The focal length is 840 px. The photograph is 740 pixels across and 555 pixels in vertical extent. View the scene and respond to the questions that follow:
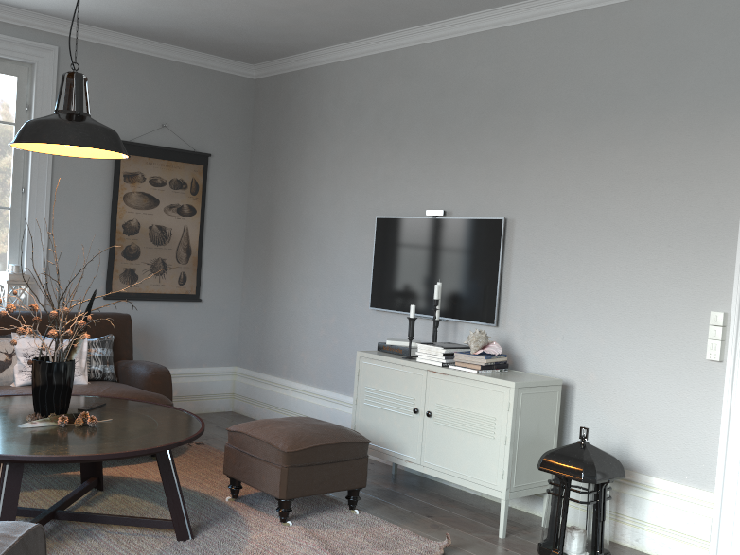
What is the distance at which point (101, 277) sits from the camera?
5910mm

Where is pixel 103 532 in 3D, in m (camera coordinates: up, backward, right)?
(-1.11, -3.59, -1.16)

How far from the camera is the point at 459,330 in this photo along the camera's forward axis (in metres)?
4.95

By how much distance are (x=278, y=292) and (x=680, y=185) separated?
3.22 meters

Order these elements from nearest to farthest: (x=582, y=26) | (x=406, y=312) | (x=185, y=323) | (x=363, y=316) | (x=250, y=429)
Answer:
(x=250, y=429) → (x=582, y=26) → (x=406, y=312) → (x=363, y=316) → (x=185, y=323)

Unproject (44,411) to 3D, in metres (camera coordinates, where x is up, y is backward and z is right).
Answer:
(-0.58, -3.55, -1.40)

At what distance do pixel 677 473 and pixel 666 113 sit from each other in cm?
169

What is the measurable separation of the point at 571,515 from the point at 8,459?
236 cm

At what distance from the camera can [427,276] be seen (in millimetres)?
5113

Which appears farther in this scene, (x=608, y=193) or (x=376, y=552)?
(x=608, y=193)

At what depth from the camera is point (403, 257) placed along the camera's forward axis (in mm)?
5275

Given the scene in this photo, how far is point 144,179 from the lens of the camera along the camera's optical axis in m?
6.04

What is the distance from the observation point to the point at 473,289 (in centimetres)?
483

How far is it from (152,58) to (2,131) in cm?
122

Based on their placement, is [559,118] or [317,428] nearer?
[317,428]

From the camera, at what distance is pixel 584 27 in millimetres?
4403

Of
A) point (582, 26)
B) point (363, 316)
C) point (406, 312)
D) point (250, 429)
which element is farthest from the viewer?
point (363, 316)

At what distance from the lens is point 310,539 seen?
3.68 m

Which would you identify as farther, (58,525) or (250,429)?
(250,429)

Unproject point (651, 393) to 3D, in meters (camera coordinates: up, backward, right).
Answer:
(-0.56, -4.03, 1.34)

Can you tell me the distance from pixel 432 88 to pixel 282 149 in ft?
5.16

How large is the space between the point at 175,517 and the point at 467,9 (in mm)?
3162

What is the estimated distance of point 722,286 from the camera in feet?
12.5
